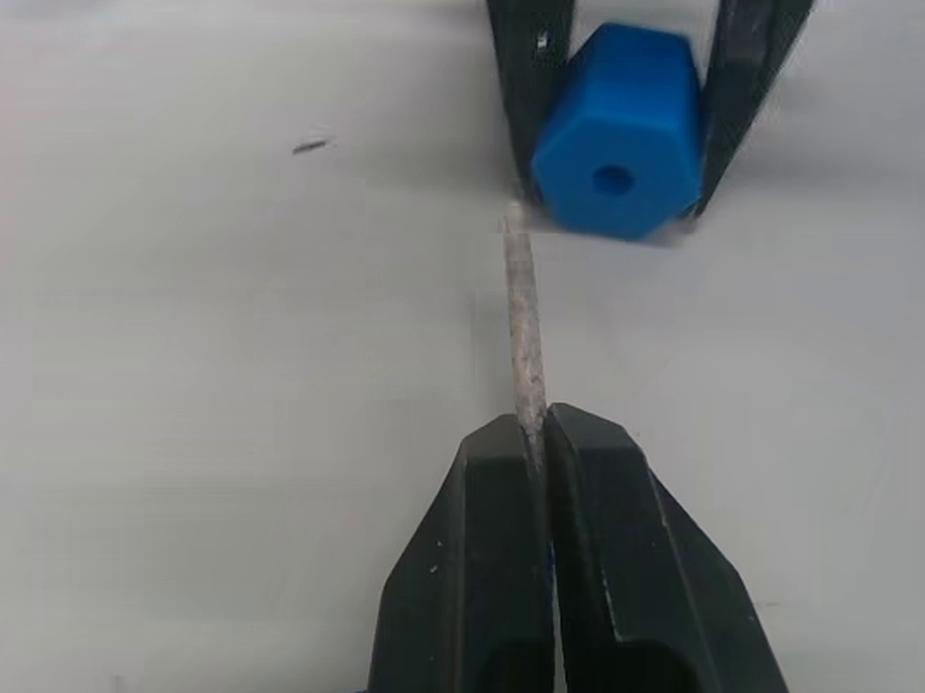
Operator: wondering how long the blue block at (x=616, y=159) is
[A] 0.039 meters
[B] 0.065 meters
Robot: A
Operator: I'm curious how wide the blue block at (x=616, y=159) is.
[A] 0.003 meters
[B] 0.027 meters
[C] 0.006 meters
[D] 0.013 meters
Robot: B
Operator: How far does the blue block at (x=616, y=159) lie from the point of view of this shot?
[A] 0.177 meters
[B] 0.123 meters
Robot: B
